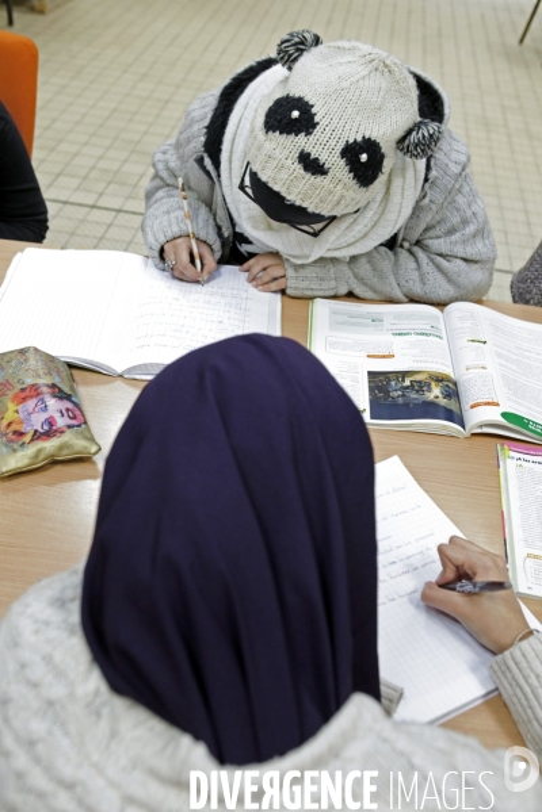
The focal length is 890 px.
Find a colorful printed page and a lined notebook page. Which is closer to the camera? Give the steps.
Colorful printed page: at (389, 363), depth ≈ 112.2 cm
Lined notebook page: at (403, 613), depth ≈ 88.0 cm
Depths: 88.0 < 112.2
Answer: lined notebook page
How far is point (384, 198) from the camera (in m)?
1.110
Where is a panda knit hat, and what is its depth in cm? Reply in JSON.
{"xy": [336, 123], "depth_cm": 99.3}
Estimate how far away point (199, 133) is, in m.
1.198
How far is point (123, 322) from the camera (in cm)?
112.4
